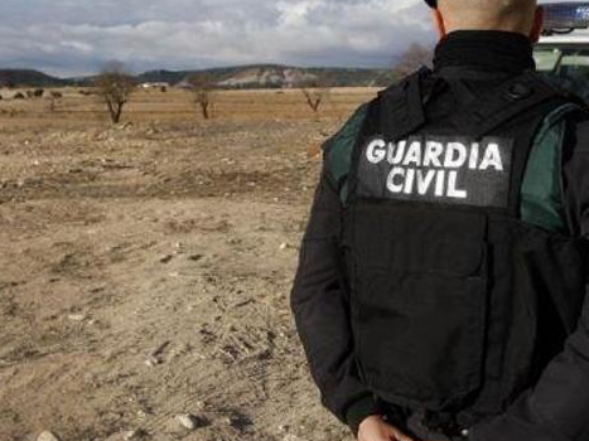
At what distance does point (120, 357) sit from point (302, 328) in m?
3.15

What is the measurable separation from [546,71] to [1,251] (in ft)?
15.0

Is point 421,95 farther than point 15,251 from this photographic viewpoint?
No

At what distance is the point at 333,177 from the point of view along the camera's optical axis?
1.97m

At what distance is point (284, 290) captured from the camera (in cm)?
629

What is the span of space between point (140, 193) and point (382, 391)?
9.60 meters

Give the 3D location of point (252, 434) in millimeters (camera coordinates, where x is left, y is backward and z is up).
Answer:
(192, -4224, -985)

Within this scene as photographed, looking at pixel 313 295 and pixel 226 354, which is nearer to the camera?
pixel 313 295

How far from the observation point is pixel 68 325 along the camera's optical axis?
557 centimetres

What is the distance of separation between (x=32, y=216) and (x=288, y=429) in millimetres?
5762

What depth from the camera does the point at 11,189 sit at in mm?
11314

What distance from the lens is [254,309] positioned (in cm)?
581

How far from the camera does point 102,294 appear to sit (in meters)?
6.22

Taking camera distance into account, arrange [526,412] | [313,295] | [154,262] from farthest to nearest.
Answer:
[154,262] → [313,295] → [526,412]

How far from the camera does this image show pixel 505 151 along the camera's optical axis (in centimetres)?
168

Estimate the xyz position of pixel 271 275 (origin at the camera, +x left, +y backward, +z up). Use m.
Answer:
(0.17, -6.70, -0.40)

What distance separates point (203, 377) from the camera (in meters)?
4.77

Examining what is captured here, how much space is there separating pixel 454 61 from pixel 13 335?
4197mm

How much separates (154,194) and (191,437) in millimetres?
7223

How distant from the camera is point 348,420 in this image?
192cm

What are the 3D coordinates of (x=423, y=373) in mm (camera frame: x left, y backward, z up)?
(-250, -1779, -298)

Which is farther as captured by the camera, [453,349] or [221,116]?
[221,116]

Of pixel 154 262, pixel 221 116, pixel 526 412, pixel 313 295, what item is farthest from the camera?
pixel 221 116
